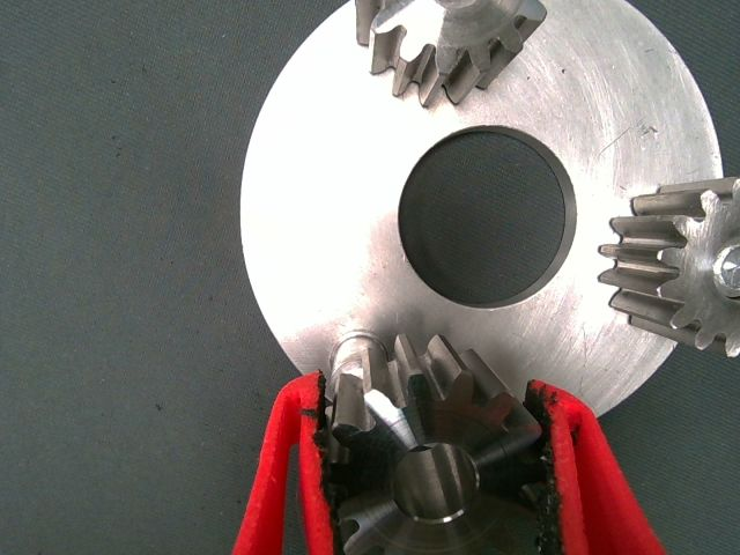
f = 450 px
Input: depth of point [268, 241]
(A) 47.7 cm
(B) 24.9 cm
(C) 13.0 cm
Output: (C)
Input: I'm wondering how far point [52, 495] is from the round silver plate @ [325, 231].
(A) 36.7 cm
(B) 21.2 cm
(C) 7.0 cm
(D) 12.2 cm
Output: (D)
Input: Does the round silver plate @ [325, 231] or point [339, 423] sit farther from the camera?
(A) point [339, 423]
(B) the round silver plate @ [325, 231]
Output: (B)
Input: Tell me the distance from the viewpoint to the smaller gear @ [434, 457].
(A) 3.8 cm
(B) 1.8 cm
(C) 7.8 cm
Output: (C)
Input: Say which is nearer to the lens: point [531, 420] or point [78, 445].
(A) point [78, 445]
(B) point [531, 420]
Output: (B)
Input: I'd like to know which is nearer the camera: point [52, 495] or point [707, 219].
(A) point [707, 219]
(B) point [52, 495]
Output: (A)
